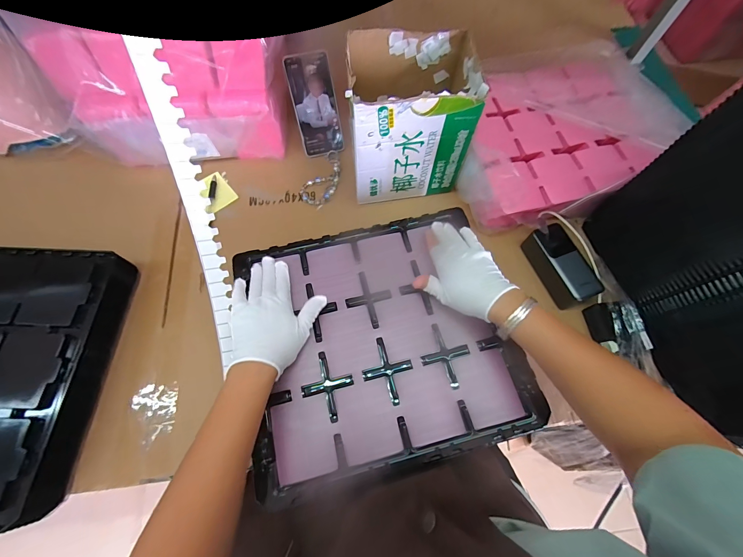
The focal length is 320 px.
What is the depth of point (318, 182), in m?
0.598
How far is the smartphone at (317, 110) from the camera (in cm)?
58.3
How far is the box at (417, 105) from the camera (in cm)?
52.2
